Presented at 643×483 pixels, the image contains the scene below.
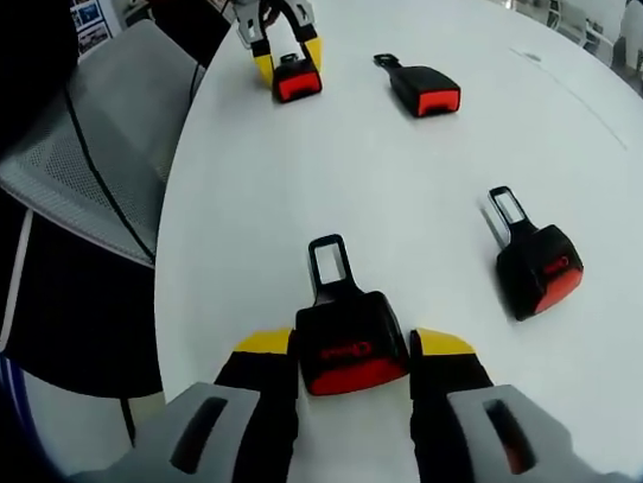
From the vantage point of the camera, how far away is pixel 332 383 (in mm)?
103

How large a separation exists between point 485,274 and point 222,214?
0.199m

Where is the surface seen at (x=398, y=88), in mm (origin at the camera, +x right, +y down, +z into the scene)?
(75, -153, 210)

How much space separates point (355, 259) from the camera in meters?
0.155

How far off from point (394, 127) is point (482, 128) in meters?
0.089

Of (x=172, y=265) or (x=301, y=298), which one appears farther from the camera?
(x=172, y=265)

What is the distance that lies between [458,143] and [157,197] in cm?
32.2

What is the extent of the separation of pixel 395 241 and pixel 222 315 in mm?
124

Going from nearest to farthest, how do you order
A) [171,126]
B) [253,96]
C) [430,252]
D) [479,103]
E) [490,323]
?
[490,323]
[430,252]
[479,103]
[253,96]
[171,126]

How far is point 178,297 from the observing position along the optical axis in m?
0.168

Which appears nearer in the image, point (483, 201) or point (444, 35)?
point (483, 201)

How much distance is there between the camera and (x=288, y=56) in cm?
31.2

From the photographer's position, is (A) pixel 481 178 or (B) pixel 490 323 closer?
(B) pixel 490 323

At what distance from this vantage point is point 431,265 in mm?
142

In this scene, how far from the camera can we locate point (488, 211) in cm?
14.8

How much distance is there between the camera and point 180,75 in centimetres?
34.8

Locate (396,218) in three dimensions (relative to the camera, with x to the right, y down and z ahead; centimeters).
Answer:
(5.0, -1.5, 16.2)

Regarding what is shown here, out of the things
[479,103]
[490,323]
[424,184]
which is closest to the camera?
[490,323]

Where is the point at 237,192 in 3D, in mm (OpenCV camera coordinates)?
(-72, -40, 203)

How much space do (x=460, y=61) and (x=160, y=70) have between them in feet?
1.648

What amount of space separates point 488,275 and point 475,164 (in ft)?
0.314

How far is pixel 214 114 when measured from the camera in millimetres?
287

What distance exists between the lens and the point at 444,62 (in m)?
0.261
